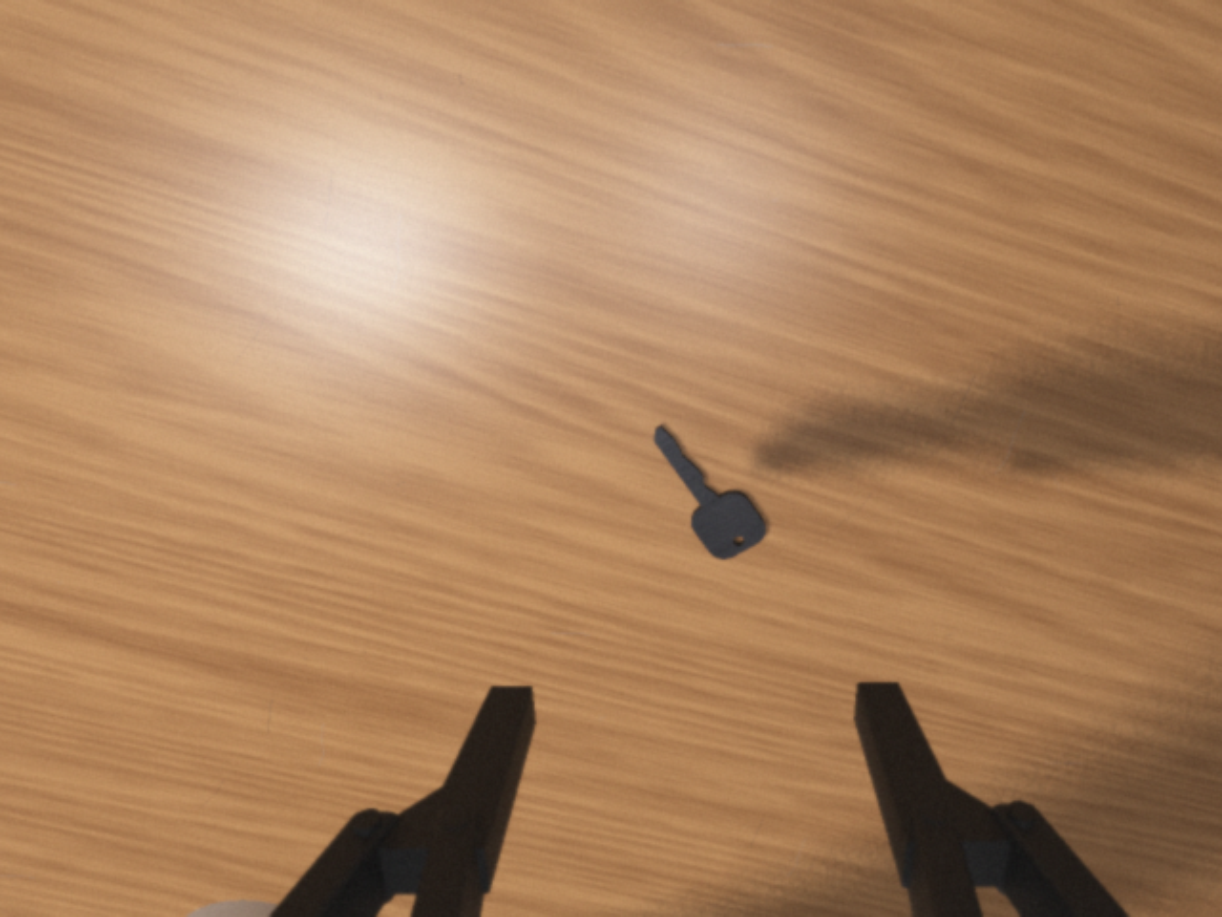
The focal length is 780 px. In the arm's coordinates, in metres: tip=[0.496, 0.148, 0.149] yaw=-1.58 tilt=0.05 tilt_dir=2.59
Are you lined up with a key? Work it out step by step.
Key: pixel (715, 509)
Going straight down, the gripper lands at: (701, 486)
Gap right in the image: about 0.004 m
Gap up in the image: about -0.009 m
Image right, in the arm's axes = (cos(yaw), sin(yaw)) = (cos(-1.58), sin(-1.58)) = (-0.009, -1.000)
Image up, in the arm's axes = (-sin(yaw), cos(yaw)) = (1.000, -0.009)
Move = gap right * image right + gap up * image up = 0.004 * (-0.009, -1.000) + (-0.009) * (1.000, -0.009) = (-0.009, -0.004) m
New position = tip + move = (0.496, 0.148) + (-0.009, -0.004) = (0.487, 0.144) m
Length of the move = sqrt((-0.009)^2 + (-0.004)^2) = 0.010 m
Lined up (within 0.02 m)? 0.010 < 0.02, so yes
